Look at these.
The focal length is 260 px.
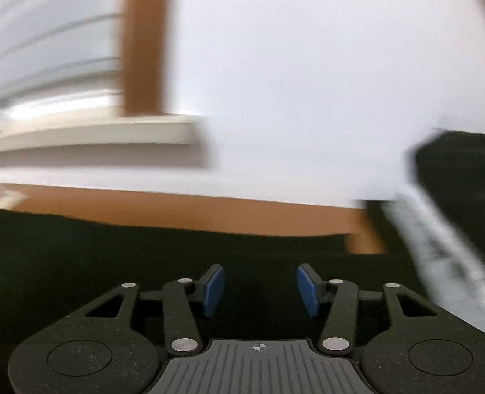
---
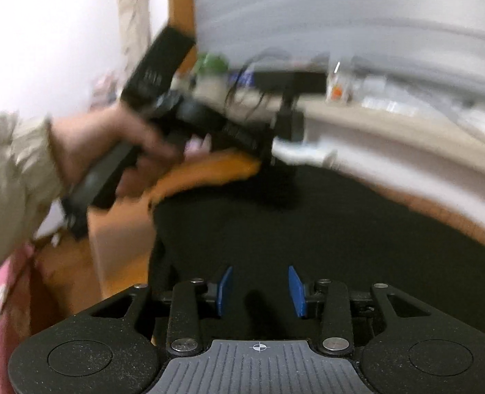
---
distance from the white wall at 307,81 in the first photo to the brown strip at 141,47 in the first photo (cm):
20.6
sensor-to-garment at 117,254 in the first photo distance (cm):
22.5
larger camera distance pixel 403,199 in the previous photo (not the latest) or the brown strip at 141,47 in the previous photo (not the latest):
pixel 403,199 in the previous photo (not the latest)
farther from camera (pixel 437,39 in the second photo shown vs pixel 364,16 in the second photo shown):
pixel 364,16 in the second photo shown
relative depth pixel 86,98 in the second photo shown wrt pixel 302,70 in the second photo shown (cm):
86.7
